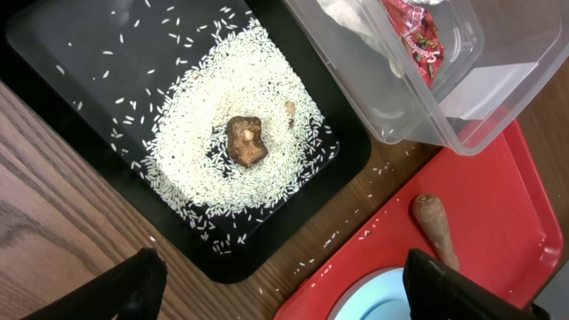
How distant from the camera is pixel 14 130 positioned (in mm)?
214

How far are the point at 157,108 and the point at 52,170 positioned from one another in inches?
3.66

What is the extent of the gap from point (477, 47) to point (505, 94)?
0.11 metres

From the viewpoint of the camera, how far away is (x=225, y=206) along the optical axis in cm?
26.9

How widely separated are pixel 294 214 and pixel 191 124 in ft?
0.41

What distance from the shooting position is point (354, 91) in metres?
0.29

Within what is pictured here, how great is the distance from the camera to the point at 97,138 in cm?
22.7

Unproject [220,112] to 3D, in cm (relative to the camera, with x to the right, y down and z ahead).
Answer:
(-5.6, -4.2, 25.6)

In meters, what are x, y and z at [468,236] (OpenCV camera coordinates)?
(0.247, 0.103, 0.386)

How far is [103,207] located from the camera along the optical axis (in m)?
0.24

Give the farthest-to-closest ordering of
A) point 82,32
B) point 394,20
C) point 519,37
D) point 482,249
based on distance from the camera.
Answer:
point 482,249
point 519,37
point 394,20
point 82,32

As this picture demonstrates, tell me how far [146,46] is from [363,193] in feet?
0.83

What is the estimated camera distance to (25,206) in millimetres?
222

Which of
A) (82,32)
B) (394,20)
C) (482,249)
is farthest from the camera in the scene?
(482,249)

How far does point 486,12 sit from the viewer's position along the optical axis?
315mm

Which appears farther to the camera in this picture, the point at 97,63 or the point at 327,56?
the point at 327,56

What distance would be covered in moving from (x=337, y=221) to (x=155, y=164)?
19.3 cm

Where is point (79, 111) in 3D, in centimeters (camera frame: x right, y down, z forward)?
(-15.9, -3.8, 22.2)

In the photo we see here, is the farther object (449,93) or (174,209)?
(449,93)

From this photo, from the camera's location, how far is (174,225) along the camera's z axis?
0.25 m

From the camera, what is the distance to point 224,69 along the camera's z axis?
0.25m

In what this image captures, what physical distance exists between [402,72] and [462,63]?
0.19 m

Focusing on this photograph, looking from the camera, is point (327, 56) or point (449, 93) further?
point (449, 93)
